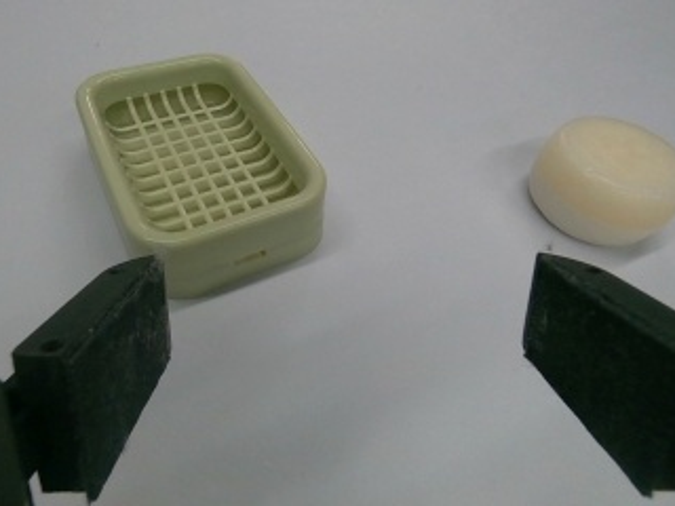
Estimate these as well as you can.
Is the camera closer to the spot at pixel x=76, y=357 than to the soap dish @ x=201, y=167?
Yes
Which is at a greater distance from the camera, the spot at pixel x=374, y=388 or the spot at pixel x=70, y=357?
The spot at pixel x=374, y=388
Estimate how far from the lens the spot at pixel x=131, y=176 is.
19.7cm
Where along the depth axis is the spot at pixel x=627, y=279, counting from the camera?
22.4cm
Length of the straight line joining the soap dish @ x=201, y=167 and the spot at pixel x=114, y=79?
6.7cm
